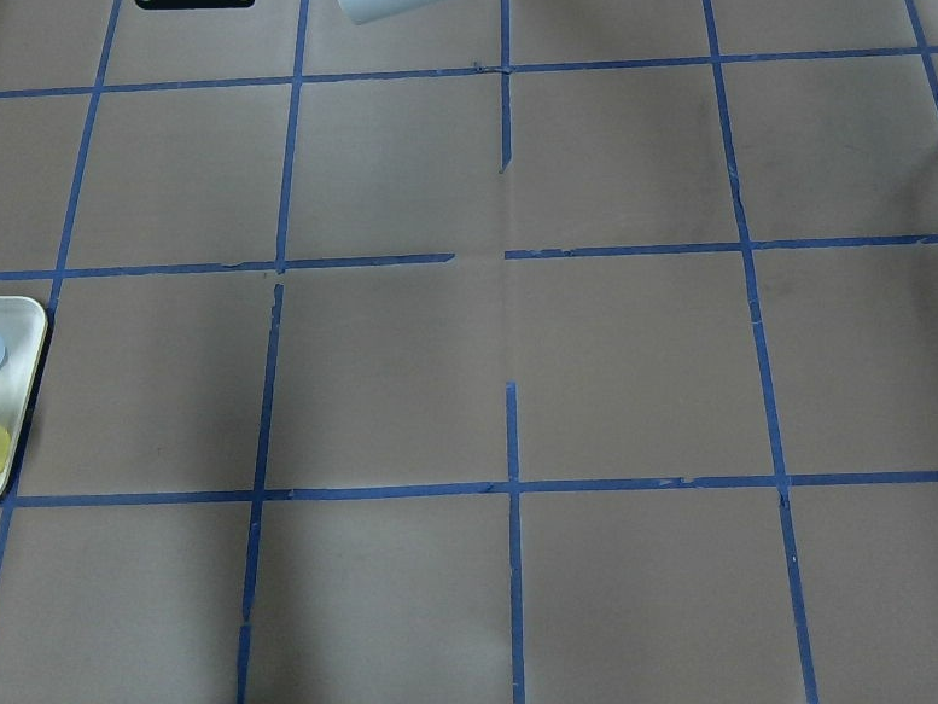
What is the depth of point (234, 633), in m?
0.74
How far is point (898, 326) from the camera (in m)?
0.83
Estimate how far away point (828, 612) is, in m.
0.72
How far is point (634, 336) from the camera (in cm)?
83.8
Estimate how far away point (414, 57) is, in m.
0.99
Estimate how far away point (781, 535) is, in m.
0.75
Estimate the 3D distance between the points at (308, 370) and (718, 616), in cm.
44.3
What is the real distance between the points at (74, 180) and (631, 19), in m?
0.67
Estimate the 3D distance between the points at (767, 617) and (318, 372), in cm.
46.9
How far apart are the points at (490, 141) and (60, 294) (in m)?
0.49
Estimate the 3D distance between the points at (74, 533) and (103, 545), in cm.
3.4
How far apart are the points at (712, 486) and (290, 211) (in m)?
0.52
